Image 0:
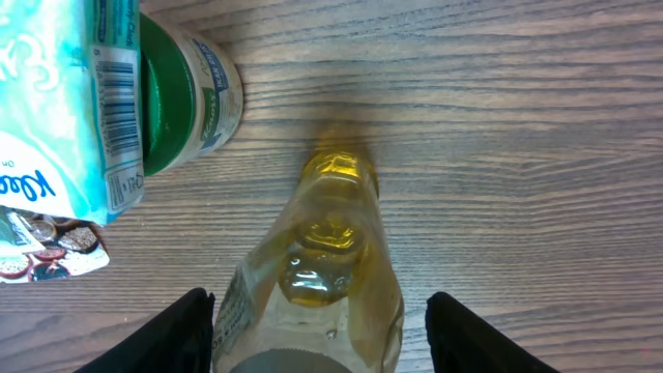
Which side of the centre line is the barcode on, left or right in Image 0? left
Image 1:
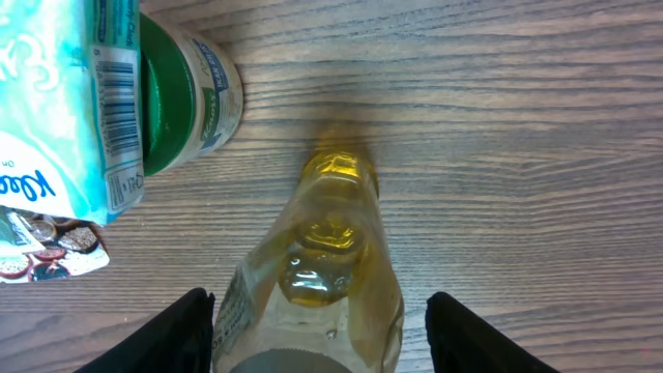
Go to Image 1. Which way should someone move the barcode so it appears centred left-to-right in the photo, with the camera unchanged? right
